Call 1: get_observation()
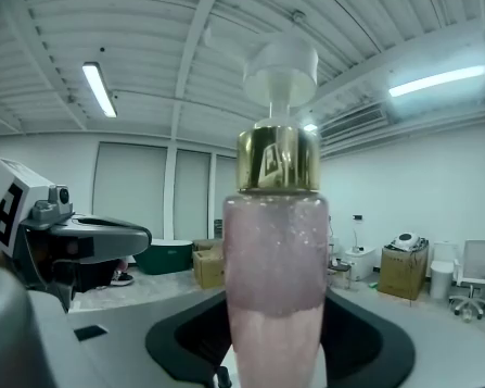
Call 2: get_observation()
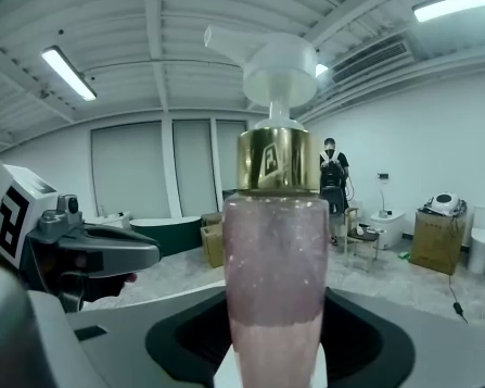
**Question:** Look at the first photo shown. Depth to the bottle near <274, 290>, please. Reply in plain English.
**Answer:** From the lens, the bottle near <274, 290> is about 0.06 m away.

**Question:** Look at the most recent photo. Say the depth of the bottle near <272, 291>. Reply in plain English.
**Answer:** The camera sees the bottle near <272, 291> at a depth of 0.05 m.

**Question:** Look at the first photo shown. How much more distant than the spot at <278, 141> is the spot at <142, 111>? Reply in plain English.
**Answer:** The extra depth of the spot at <142, 111> over the spot at <278, 141> is 2.79 m.

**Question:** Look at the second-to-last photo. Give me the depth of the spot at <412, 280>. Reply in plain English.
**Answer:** The spot at <412, 280> appears at a camera distance of 1.18 m.

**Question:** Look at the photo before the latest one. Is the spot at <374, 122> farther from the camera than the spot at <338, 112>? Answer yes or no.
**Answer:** No

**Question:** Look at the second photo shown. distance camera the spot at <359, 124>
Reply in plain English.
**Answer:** The depth of the spot at <359, 124> is 2.48 m.

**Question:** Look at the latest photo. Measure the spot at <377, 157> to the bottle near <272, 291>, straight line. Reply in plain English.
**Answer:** A straight line from the spot at <377, 157> to the bottle near <272, 291> would be 3.26 m long.

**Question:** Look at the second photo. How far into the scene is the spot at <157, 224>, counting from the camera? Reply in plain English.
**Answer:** Judging by eye, the spot at <157, 224> is 2.78 m from the camera.

